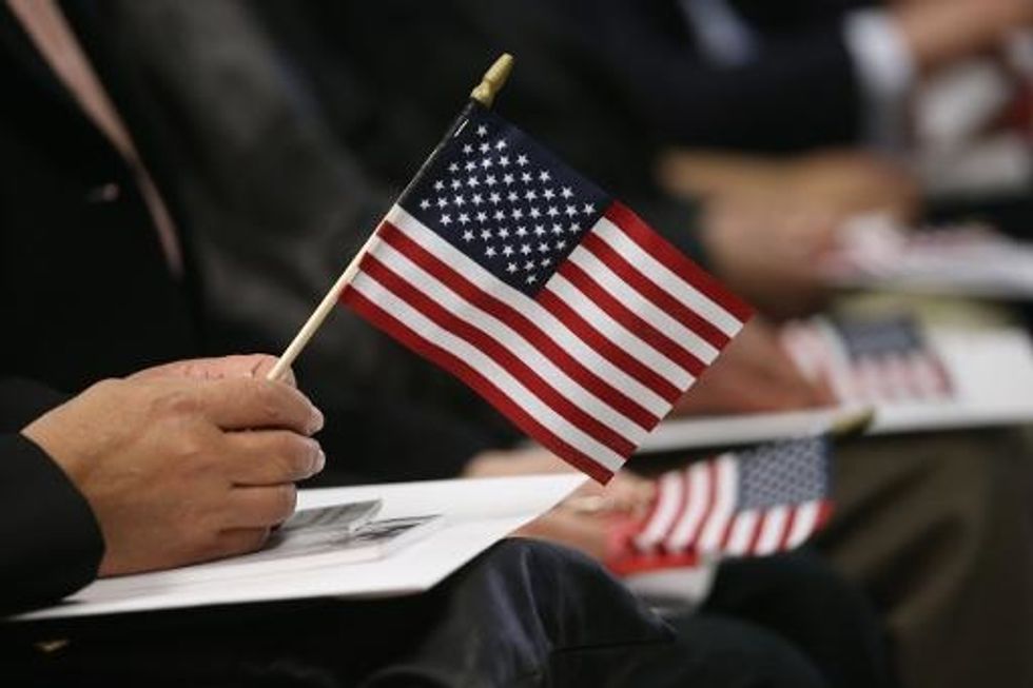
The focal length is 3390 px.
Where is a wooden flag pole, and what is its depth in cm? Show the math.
Location: (348, 274)
Edges: (269, 378), (512, 56)
Size in the image = √((512 − 269)² + (378 − 56)²) = 403 px
Real size ≈ 17.7 cm
Distance = focal length × real size / size in the image = 3390 × 17.7 / 403 = 148.9 cm
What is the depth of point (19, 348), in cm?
163.1
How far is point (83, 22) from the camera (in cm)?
183.4
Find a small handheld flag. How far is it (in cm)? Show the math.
Location: (542, 293)
Edges: (403, 195), (681, 394)
Size in the image = √((681 − 403)² + (394 − 195)²) = 342 px
Real size ≈ 15.4 cm
Distance = focal length × real size / size in the image = 3390 × 15.4 / 342 = 152.6 cm
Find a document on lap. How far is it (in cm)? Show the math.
Location: (344, 549)
Edges: (19, 616), (584, 477)
Size in the image = √((584 − 19)² + (616 − 477)²) = 582 px
Real size ≈ 24.8 cm
Distance = focal length × real size / size in the image = 3390 × 24.8 / 582 = 144.5 cm
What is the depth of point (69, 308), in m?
1.69
